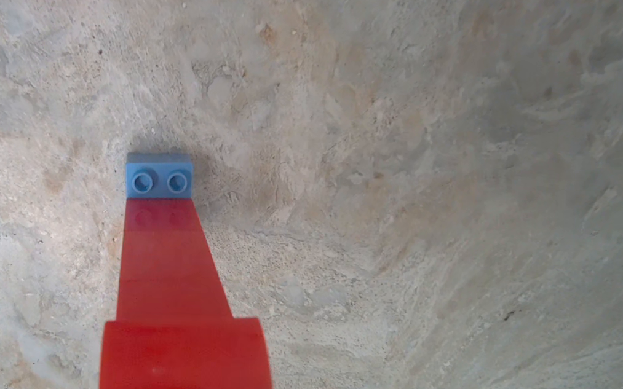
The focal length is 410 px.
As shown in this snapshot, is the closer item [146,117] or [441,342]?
[146,117]

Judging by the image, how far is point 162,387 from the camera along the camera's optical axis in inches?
2.66

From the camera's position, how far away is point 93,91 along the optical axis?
0.177 metres

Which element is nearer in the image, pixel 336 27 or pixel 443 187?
pixel 336 27

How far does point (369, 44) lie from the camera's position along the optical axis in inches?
8.79

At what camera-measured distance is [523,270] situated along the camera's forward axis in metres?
0.307

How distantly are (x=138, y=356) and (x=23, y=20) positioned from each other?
164 mm

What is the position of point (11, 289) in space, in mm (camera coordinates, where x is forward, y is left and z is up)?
(187, 160, -48)

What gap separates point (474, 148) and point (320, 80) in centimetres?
9.7

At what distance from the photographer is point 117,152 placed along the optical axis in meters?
0.190

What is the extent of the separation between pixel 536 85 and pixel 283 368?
0.203m

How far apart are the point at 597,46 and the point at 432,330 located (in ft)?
0.551

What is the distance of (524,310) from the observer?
319 mm

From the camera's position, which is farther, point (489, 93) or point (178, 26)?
point (489, 93)

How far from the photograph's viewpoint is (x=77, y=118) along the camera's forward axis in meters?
0.178

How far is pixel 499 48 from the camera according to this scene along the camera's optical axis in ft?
0.822

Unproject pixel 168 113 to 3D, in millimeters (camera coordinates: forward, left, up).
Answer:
(194, 70, 37)
